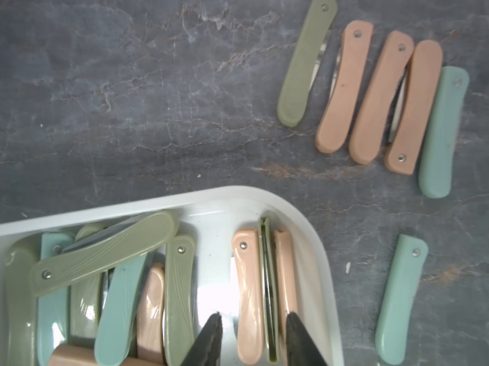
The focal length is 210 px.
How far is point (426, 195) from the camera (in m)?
0.167
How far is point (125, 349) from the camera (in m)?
0.144
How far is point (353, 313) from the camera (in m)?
0.174
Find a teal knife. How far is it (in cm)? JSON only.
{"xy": [434, 169], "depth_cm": 16.3}
